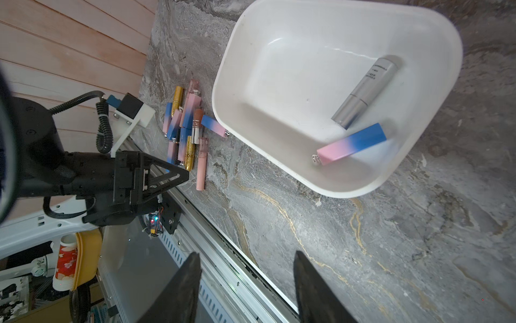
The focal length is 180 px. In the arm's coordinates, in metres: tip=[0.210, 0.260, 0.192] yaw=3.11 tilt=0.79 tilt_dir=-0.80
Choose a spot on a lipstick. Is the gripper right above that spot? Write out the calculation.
Lipstick: pixel (369, 136)
Spot straight below the gripper: (330, 207)
Error right in the image ~ 0.047 m
Error up in the image ~ 0.081 m
Image right, in the arm's axes = (cos(yaw), sin(yaw)) = (cos(3.11), sin(3.11)) = (-1.000, 0.032)
Image up, in the arm's axes = (-sin(yaw), cos(yaw)) = (-0.032, -1.000)
Move = error right * image right + error up * image up = 0.047 * (-1.000, 0.032) + 0.081 * (-0.032, -1.000) = (-0.050, -0.079) m
New position = tip + move = (0.210, 0.260) + (-0.050, -0.079) = (0.160, 0.181) m
Distance to move = sqrt((-0.050)**2 + (-0.079)**2) = 0.093 m
Lined up (within 0.02 m)? 0.093 >= 0.02, so no
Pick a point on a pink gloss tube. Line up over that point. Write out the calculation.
Pink gloss tube: pixel (203, 146)
Spot straight below the gripper: (330, 207)
Error right in the image ~ -0.240 m
Error up in the image ~ 0.090 m
Image right, in the arm's axes = (cos(yaw), sin(yaw)) = (cos(3.11), sin(3.11)) = (-1.000, 0.032)
Image up, in the arm's axes = (-sin(yaw), cos(yaw)) = (-0.032, -1.000)
Move = error right * image right + error up * image up = -0.240 * (-1.000, 0.032) + 0.090 * (-0.032, -1.000) = (0.237, -0.098) m
New position = tip + move = (0.210, 0.260) + (0.237, -0.098) = (0.447, 0.162) m
Distance to move = sqrt(0.237**2 + (-0.098)**2) = 0.256 m
Lined up before the move (within 0.02 m)? 0.256 >= 0.02, so no
